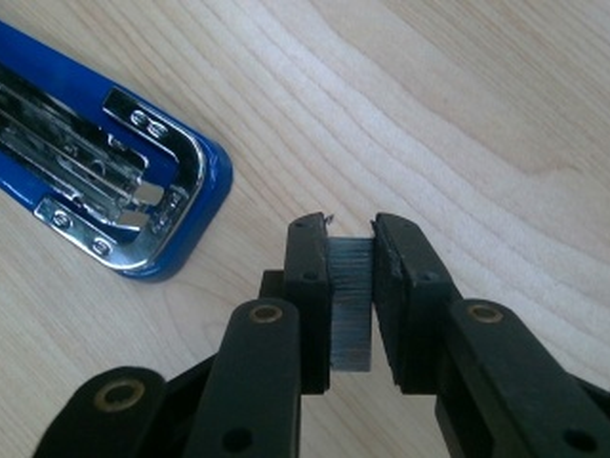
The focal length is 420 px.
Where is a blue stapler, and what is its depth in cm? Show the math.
Location: (111, 170)
Endpoints: (14, 197), (90, 71)
Apparent size = √((90 − 14)² + (197 − 71)²) = 147 px
True size ≈ 5.2 cm
Depth = focal length × true size / apparent size = 420 × 5.2 / 147 = 14.9 cm
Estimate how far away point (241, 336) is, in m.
0.07
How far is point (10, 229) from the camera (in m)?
0.16
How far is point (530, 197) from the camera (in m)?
0.14
